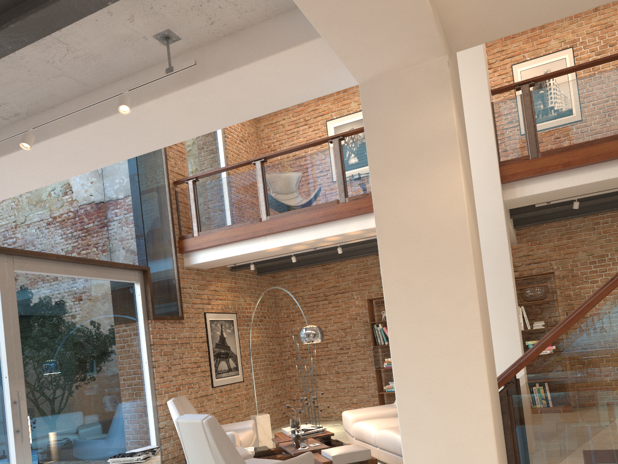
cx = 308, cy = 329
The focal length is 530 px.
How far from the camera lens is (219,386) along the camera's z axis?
8.32 meters

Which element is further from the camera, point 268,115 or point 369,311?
point 268,115

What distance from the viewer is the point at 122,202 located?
727 centimetres

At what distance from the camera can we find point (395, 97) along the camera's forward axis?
102 inches

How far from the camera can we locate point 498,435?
2586mm

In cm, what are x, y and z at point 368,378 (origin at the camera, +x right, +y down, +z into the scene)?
(110, 90, 976)

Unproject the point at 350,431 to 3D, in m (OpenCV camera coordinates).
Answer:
(0.55, 1.33, 6.93)

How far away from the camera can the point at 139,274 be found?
7041 mm

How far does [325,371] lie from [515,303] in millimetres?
4806

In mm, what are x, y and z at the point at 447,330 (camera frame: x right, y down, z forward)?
(662, 0, 2516)

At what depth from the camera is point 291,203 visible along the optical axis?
7.12m

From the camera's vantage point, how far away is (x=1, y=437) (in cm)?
510

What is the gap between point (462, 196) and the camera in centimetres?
248

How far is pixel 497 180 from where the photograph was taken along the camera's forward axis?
19.4ft

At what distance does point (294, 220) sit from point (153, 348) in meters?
2.56

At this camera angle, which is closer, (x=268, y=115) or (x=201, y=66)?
(x=201, y=66)

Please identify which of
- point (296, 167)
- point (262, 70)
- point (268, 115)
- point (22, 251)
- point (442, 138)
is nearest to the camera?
point (442, 138)

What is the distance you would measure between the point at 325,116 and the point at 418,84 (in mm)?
8008

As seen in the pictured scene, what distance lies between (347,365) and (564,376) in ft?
23.6

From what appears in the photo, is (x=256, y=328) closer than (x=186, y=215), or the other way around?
(x=186, y=215)

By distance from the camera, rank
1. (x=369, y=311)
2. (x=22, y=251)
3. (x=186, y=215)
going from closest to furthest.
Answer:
(x=22, y=251) → (x=186, y=215) → (x=369, y=311)

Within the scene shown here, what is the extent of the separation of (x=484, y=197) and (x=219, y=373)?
4.71 meters

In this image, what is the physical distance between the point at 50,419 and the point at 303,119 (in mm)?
7316
